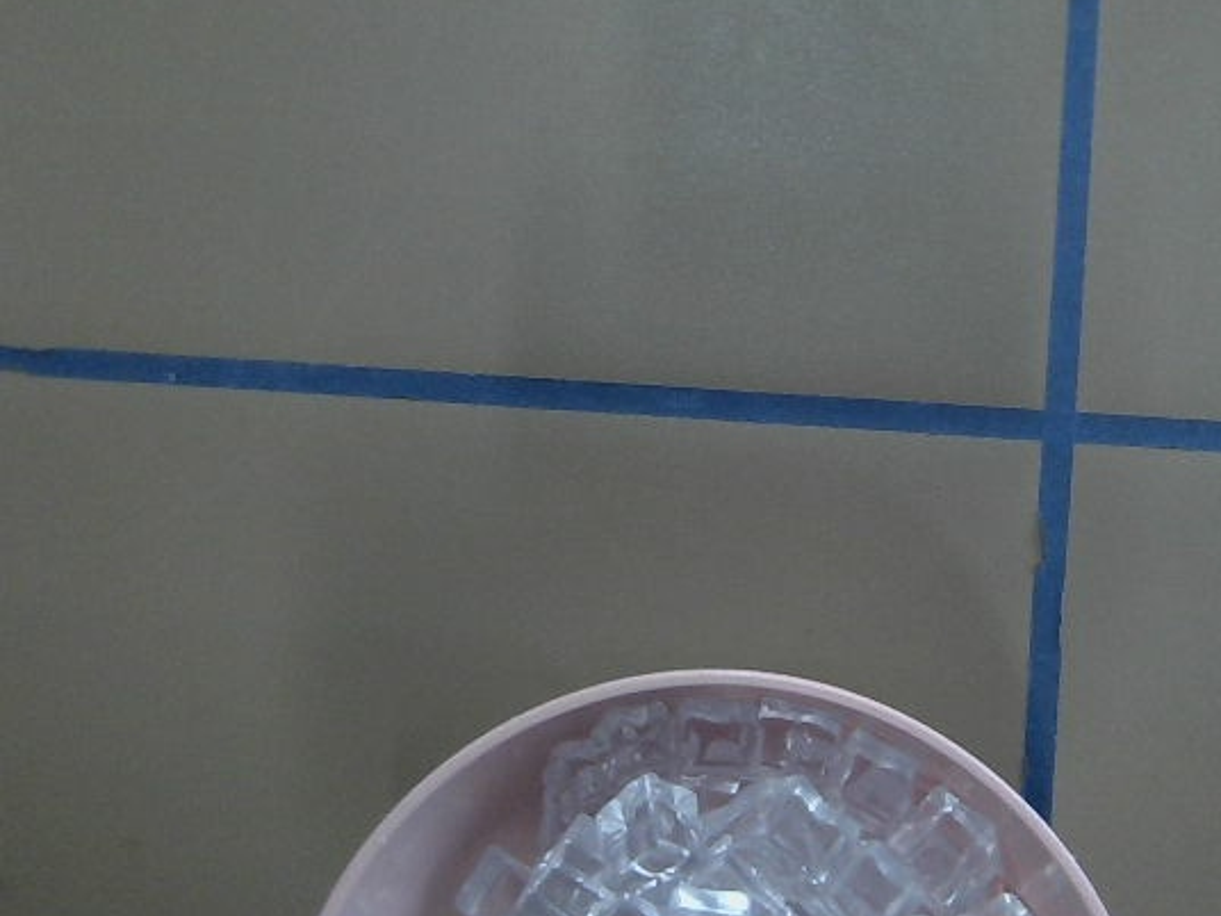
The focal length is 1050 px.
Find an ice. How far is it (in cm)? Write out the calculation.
Location: (948, 841)
Edge pixels: (923, 804), (982, 899)
Apparent span = √((982 - 923)² + (899 - 804)²) = 112 px
True span ≈ 2.9 cm
Depth = focal length · true span / apparent span = 1050 · 2.9 / 112 = 27.2 cm
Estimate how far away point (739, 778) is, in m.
0.29
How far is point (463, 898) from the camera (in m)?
0.30
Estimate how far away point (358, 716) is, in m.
0.34
